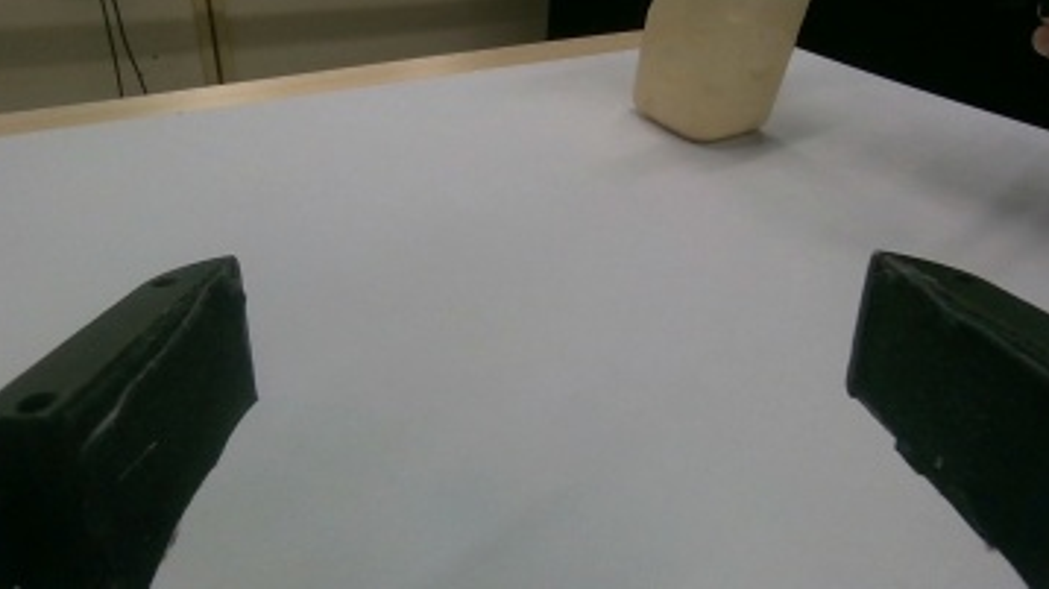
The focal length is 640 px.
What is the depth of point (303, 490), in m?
0.198
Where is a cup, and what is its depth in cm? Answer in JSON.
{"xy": [722, 21], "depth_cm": 39.6}
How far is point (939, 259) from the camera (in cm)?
34.3
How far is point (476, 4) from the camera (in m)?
1.793
